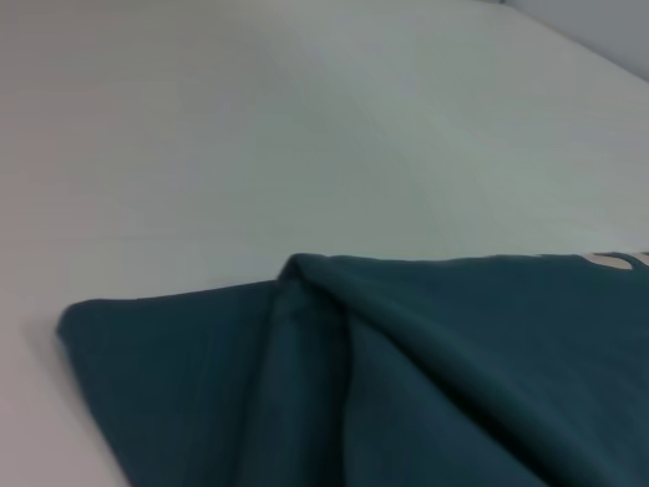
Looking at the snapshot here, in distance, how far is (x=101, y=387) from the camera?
0.911 ft

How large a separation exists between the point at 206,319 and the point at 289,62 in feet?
1.298

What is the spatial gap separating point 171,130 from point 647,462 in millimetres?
330

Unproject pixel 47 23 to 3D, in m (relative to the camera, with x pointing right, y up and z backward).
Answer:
(-0.211, 0.169, -0.586)

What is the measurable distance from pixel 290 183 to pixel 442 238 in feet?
0.326

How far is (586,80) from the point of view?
0.927 metres

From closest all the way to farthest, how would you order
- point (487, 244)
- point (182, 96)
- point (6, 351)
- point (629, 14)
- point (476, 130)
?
point (6, 351)
point (487, 244)
point (182, 96)
point (476, 130)
point (629, 14)

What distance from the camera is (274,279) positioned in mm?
369

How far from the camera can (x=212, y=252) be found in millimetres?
381

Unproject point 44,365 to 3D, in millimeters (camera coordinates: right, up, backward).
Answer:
(-104, -45, -285)

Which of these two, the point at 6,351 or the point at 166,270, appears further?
the point at 166,270

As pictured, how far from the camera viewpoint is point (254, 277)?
371 mm

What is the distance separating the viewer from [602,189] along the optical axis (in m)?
0.613

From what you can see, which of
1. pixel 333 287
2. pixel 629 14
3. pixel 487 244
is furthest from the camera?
pixel 629 14

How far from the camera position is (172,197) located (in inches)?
16.36

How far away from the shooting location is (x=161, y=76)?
1.838 ft

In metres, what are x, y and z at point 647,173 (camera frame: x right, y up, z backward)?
(0.287, 0.062, -0.680)

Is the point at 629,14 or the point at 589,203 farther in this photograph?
the point at 629,14

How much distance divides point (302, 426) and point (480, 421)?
67 millimetres

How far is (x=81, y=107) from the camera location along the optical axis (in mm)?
479

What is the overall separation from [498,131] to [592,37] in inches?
20.13

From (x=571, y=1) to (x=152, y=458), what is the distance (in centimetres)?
103.9

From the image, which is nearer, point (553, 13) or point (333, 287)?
point (333, 287)
